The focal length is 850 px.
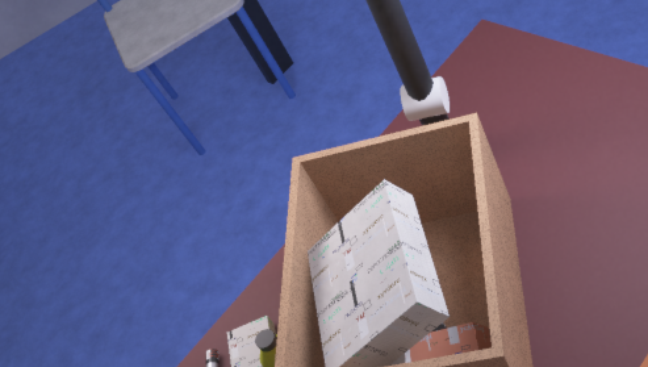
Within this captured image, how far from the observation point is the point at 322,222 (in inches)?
54.32

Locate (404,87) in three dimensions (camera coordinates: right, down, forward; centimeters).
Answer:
(13.2, -15.8, 139.8)

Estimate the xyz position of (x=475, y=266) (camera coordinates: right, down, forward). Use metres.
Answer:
(0.242, 0.133, 1.357)

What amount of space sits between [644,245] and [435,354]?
36.8cm

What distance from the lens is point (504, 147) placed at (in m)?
1.485

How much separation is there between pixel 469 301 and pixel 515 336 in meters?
0.194

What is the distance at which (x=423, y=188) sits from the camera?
4.527 ft

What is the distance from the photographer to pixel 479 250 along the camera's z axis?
1.372 meters

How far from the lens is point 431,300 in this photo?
1064mm

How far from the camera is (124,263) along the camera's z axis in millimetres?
2903

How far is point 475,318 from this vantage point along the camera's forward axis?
4.263 feet

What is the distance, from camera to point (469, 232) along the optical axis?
1.401m

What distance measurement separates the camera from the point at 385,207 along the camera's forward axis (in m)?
1.170

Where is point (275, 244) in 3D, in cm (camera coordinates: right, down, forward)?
(-15.0, 18.8, 269.1)
